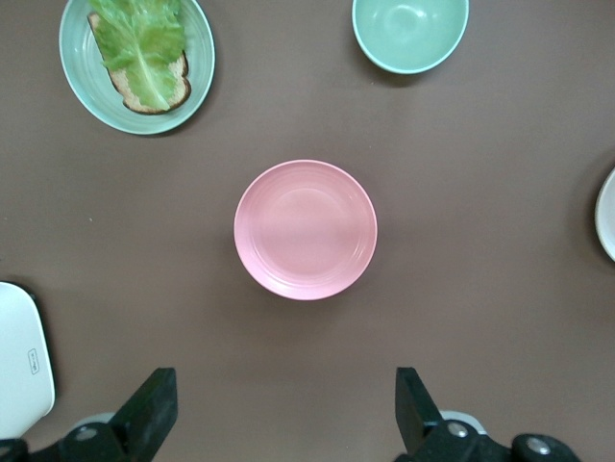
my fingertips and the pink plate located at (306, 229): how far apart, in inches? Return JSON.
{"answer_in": 14.9}
